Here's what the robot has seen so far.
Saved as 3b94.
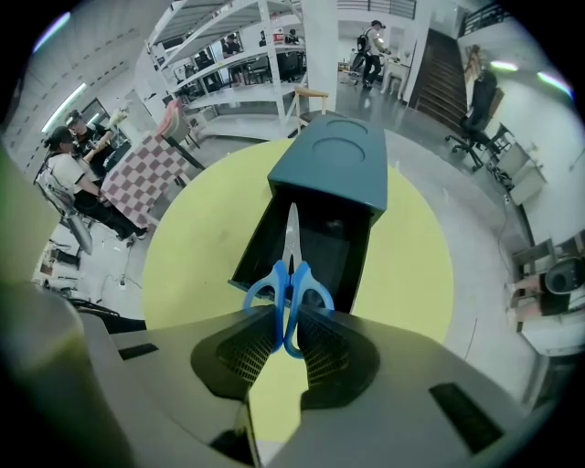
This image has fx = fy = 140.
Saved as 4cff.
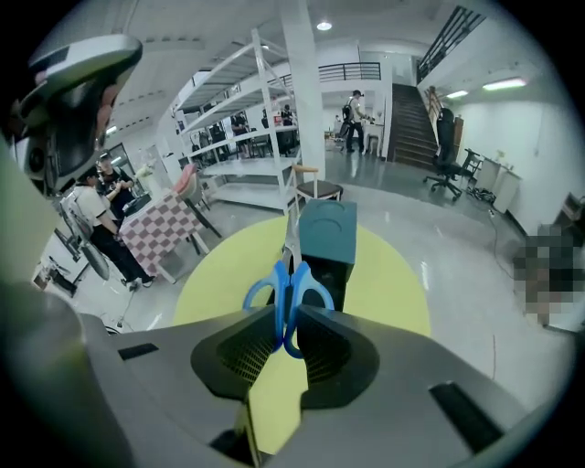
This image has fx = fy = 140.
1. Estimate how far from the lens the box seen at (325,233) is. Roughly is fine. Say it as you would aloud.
Twenty-eight centimetres.
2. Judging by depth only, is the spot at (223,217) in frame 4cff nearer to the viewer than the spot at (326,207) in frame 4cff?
No.
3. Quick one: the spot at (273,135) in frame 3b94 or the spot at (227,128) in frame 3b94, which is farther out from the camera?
The spot at (227,128) in frame 3b94.
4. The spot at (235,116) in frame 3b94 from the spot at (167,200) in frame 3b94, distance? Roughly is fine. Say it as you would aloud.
One hundred fifty-two centimetres.
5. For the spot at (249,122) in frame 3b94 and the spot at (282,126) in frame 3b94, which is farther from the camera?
The spot at (249,122) in frame 3b94.
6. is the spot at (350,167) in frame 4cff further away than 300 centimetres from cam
No.
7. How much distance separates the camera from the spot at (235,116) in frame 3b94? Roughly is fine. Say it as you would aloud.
One hundred fifty-six centimetres.
